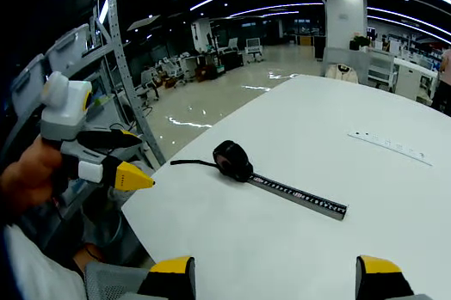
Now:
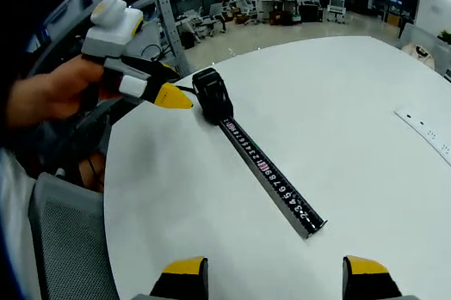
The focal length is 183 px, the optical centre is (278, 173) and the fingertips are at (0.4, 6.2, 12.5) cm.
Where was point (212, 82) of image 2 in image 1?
[236, 152]
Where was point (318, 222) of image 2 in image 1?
[344, 207]
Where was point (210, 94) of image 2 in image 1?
[234, 162]
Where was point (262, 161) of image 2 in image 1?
[295, 192]
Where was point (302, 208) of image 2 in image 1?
[332, 206]
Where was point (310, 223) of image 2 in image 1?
[341, 210]
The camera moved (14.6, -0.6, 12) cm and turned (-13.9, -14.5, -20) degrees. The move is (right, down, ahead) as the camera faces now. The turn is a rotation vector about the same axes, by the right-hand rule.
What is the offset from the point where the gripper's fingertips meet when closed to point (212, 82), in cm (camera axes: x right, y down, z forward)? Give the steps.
In image 1: (236, 152)
Lens distortion: too large to triangulate
Depth ≈ 24.8 cm
Right of the camera ≈ -10.4 cm
Down from the camera ≈ -14.4 cm
From the fingertips = (right, down, depth) − fingertips = (-10.4, -14.4, 24.8) − (0.4, 6.2, 12.5) = (-10.8, -20.6, 12.3) cm
Would the fingertips close on that exact spot? no
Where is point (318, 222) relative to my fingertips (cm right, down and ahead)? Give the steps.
In image 1: (344, 207)
Lens distortion: small
With the camera's turn undone = (344, 207) rotated by (13.9, 14.5, 20) degrees = (389, 195)
Disparity in x = 389 − 318 = 71 px
Pixels from centre = 389 − 278 = 111 px
Depth = (focal length × move right − pixels from centre × move ahead) / disparity = (183 × 14.6 − 111 × 12) / 71 = (2671.8 − 1332) / 71 = 1339.8 / 71 = 18.9 cm
Right of the camera ≈ 4.4 cm
Down from the camera ≈ 5.3 cm
From the fingertips = (right, down, depth) − fingertips = (4.4, 5.3, 18.9) − (0.4, 6.2, 12.5) = (4.0, -0.9, 6.4) cm
Would the fingertips close on that exact spot? no
